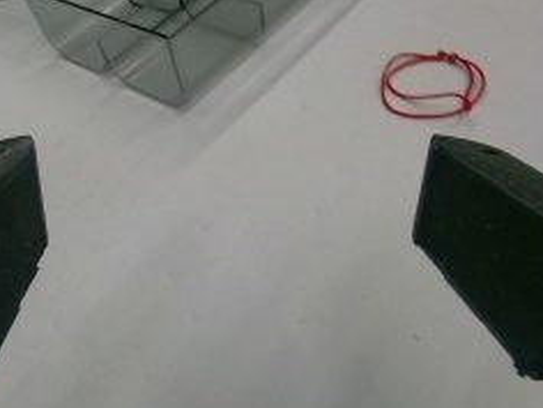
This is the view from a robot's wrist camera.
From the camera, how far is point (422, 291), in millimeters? I'd say 179 mm.
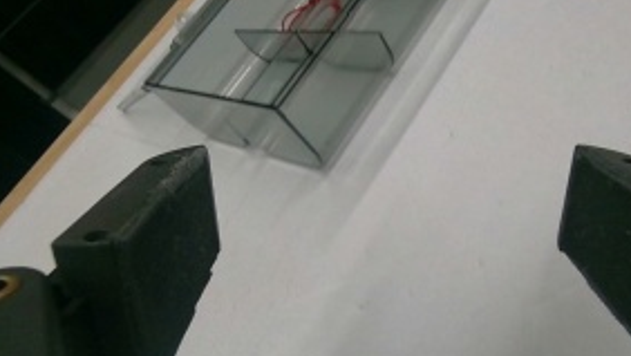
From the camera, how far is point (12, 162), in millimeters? I'd say 1611 mm.
